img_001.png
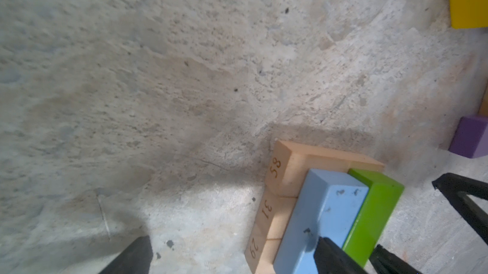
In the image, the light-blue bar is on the right.
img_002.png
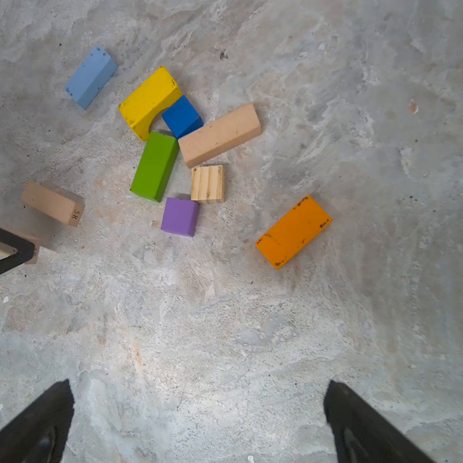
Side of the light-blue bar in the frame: left.
